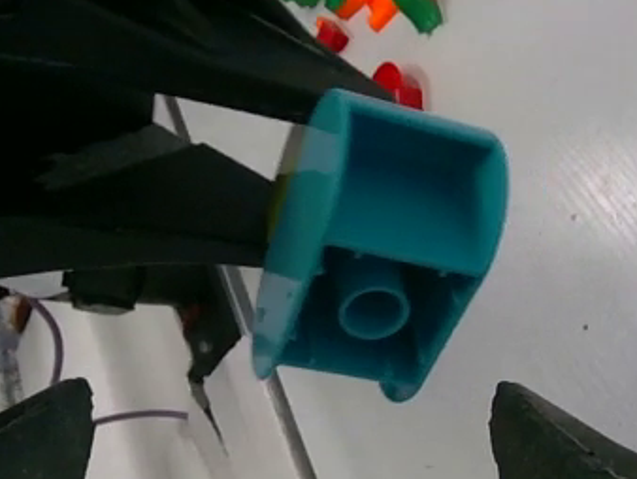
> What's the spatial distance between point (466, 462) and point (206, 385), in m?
It's about 0.320 metres.
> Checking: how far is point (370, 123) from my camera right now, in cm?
Somewhere near 13.1 centimetres.
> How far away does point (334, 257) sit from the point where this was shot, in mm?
Roughly 139 millimetres.
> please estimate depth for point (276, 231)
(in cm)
About 16.6 centimetres from the camera.
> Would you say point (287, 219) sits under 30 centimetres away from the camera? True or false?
true
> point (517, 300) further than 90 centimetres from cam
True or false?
false
